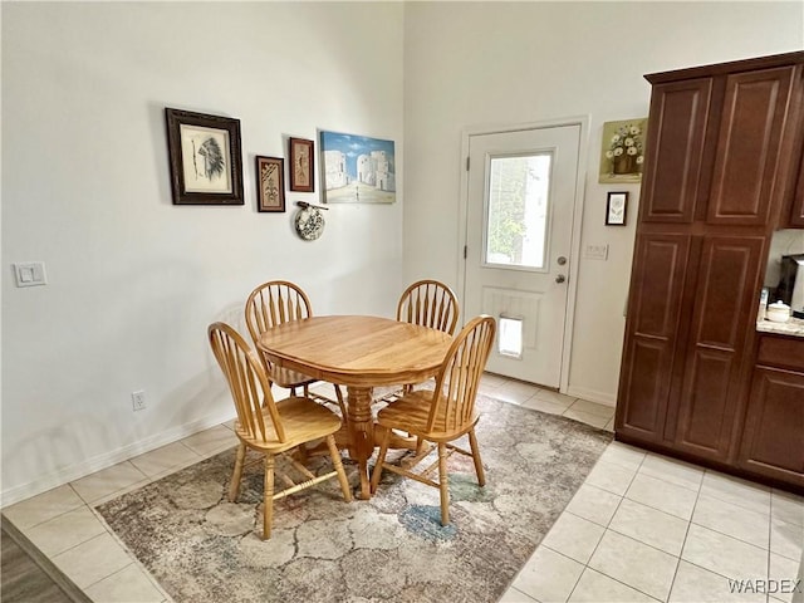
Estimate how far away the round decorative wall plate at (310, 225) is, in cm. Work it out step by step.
Edge pixels: (309, 203), (309, 242)
Real span ≈ 28.3 cm
Span in the image = 242 - 203 = 39 px
Focal length ≈ 450 px
Depth = focal length × real span / span in the image = 450 × 28.3 / 39 = 326.5 cm
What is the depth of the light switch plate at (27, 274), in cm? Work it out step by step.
Edge pixels: (14, 274), (46, 274)
Real span ≈ 15.1 cm
Span in the image = 46 - 14 = 32 px
Depth = focal length × real span / span in the image = 450 × 15.1 / 32 = 212.3 cm
